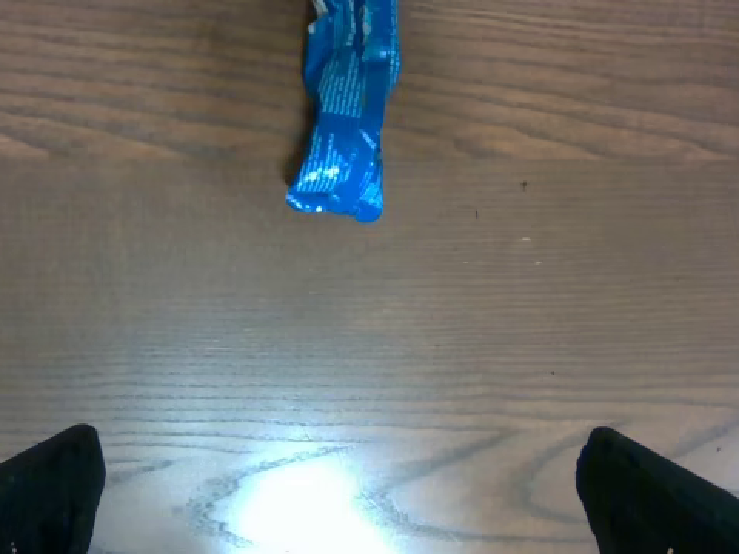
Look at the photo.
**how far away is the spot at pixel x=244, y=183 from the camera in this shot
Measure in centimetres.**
29.7

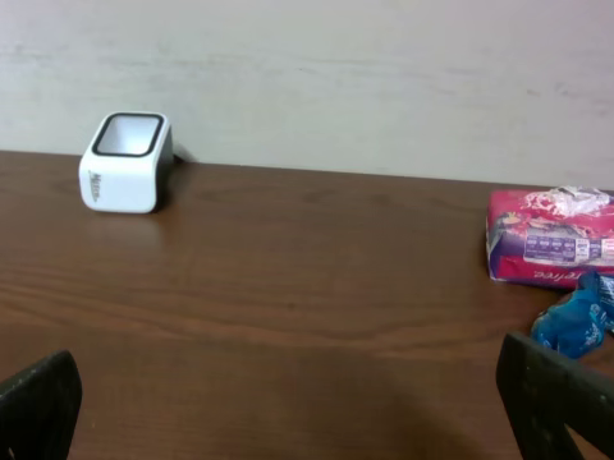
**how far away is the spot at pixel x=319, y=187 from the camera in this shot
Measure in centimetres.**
57.1

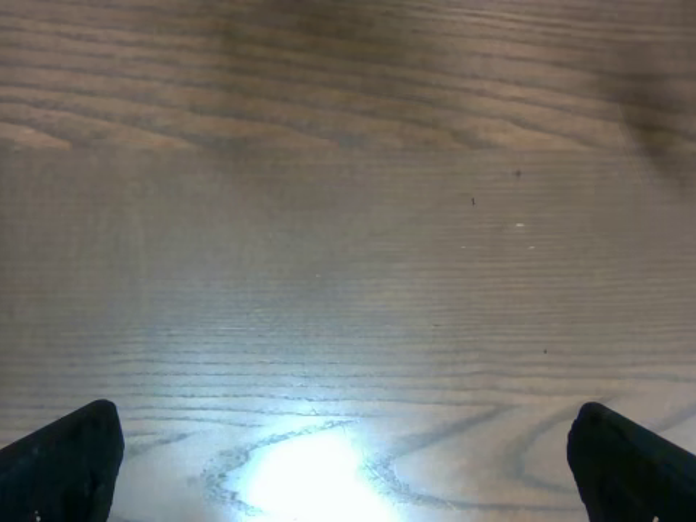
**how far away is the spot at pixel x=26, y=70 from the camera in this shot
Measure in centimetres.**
27.8

